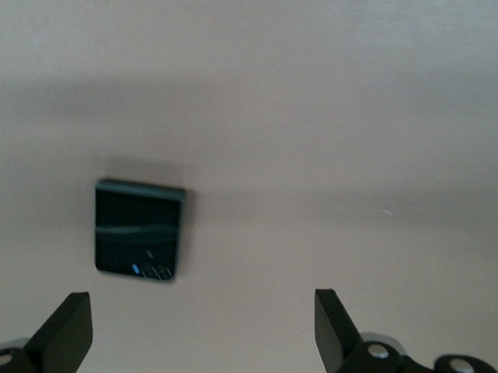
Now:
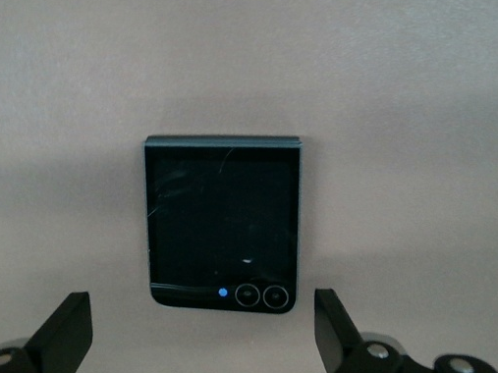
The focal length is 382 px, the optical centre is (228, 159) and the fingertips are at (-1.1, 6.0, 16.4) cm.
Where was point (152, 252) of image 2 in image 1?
[97, 246]
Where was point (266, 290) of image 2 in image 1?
[157, 267]
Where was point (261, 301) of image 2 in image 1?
[154, 273]
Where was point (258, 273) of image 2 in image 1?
[154, 259]
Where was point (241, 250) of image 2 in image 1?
[146, 247]
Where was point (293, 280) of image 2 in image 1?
[172, 263]
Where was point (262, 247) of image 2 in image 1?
[157, 247]
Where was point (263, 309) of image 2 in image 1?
[156, 278]
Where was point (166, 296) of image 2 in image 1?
[104, 268]
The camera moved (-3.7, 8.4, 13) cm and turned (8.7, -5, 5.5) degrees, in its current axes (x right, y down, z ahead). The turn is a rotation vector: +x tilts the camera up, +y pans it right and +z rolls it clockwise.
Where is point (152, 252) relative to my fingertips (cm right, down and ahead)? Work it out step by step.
Match in image 1: (97, 246)
Lens distortion: small
Without the rotation = (97, 246) rotated by (-8.7, 5, -5.5) degrees = (140, 318)
Parallax in y = 318 - 252 = 66 px
Pixels from centre = 318 - 159 = 159 px
Depth = (focal length × move down - pixels from centre × move ahead) / parallax = (382 × 8.4 - 159 × 13) / 66 = (3208.8 - 2067) / 66 = 1141.8 / 66 = 17.3 cm
Right of the camera = (x - centre x) × depth / focal length = (152 - 228) × 17.3 / 382 = -3.4 cm
Down from the camera = (y - centre y) × depth / focal length = (252 - 159) × 17.3 / 382 = 4.2 cm
From the fingertips = (right, down, depth) - fingertips = (-3.4, 4.2, 17.3) - (-1.1, 6.0, 16.4) = (-2.3, -1.8, 0.9) cm
Between the fingers? maybe
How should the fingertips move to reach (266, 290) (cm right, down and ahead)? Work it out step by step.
Match in image 1: (157, 267)
Lens distortion: small
Without the rotation = (157, 267) rotated by (-8.7, 5, -5.5) degrees = (202, 336)
Parallax in x = 202 - 266 = -64 px
Pixels from centre = 202 - 228 = -26 px
Depth = (focal length × move right - pixels from centre × move ahead) / parallax = (382 × (-3.7) - (-26) × 13) / (-64) = (-1413.4 - (-338)) / (-64) = -1075.4 / (-64) = 16.8 cm
Right of the camera = (x - centre x) × depth / focal length = (266 - 228) × 16.8 / 382 = 1.7 cm
Down from the camera = (y - centre y) × depth / focal length = (290 - 159) × 16.8 / 382 = 5.8 cm
From the fingertips = (right, down, depth) - fingertips = (1.7, 5.8, 16.8) - (-1.1, 6.0, 16.4) = (2.8, -0.2, 0.4) cm
Between the fingers? maybe
